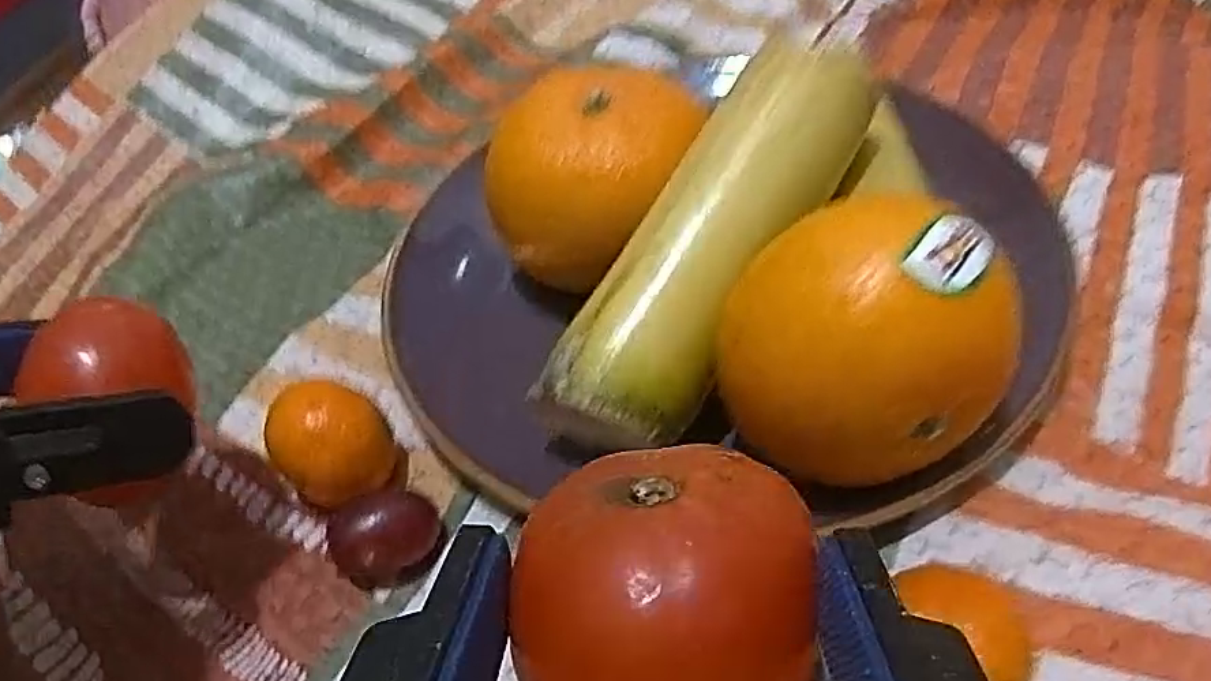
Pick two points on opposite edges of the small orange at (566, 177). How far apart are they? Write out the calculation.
Actual size ~ 6.2 cm
Endpoints: (514, 260), (636, 67)
Size in pixels = sqrt((636 - 514)**2 + (260 - 67)**2) = 228 px
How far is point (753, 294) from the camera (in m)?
0.157
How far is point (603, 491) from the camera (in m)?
0.119
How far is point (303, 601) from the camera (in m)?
0.184
